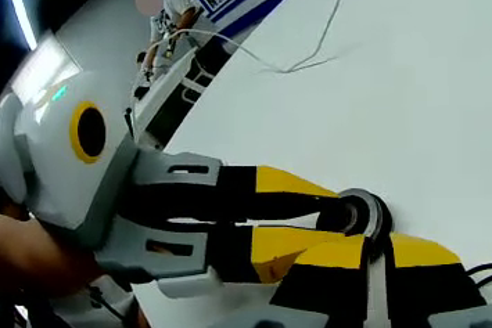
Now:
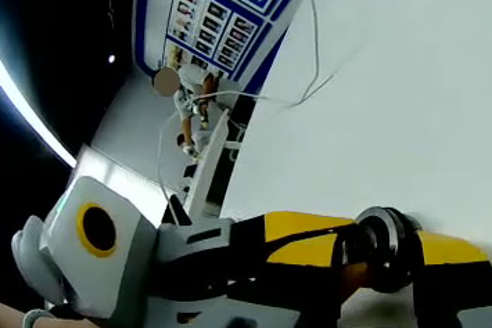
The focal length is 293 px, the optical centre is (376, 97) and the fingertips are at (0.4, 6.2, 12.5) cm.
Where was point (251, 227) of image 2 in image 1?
[240, 174]
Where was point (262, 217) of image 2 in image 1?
[254, 169]
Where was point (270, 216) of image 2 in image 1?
[262, 170]
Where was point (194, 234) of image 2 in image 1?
[178, 165]
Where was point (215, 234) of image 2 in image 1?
[201, 171]
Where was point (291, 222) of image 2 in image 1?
[283, 180]
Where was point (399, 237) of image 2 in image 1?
[378, 221]
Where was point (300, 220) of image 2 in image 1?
[291, 181]
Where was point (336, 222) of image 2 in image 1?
[320, 191]
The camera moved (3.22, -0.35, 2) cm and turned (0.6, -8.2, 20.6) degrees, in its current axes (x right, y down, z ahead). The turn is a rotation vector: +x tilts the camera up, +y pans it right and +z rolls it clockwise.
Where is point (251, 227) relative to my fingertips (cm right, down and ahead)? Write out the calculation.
Same point in image 1: (240, 174)
Lens distortion: too large to triangulate
Depth by eye ≈ 13.2 cm
Right of the camera ≈ -6.5 cm
Down from the camera ≈ 6.8 cm
Offset = (right, down, depth) - fingertips = (-6.5, 6.8, 13.2) - (0.4, 6.2, 12.5) = (-6.9, 0.6, 0.7) cm
Between the fingers? no
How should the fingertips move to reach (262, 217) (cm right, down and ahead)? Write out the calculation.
Same point in image 1: (254, 169)
Lens distortion: too large to triangulate
Depth by eye ≈ 13.5 cm
Right of the camera ≈ -5.9 cm
Down from the camera ≈ 6.3 cm
Offset = (right, down, depth) - fingertips = (-5.9, 6.3, 13.5) - (0.4, 6.2, 12.5) = (-6.3, 0.1, 1.0) cm
Between the fingers? no
